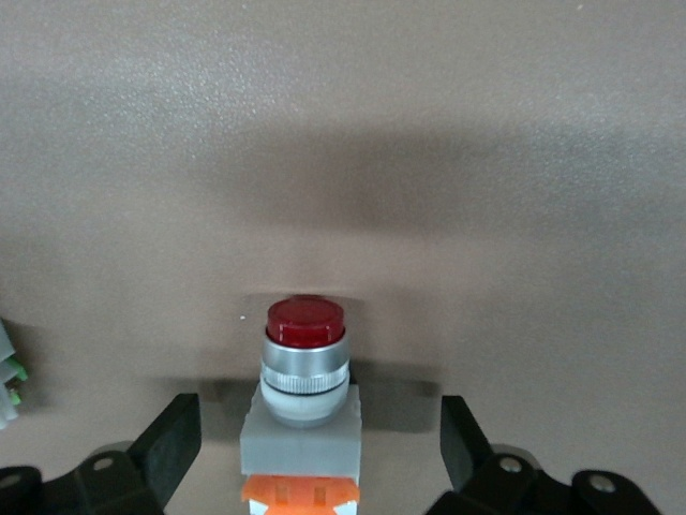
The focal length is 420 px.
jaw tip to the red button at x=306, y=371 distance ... 0.055 m
